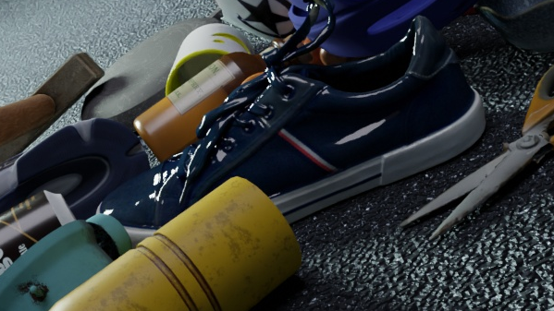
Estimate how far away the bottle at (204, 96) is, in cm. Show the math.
Edges: (145, 144), (262, 61)
Physical size ≈ 12.3 cm
Size in pixels = √((262 − 145)² + (144 − 61)²) = 143 px
Focal length ≈ 850 px
Depth = focal length × physical size / size in pixels = 850 × 12.3 / 143 = 73.1 cm
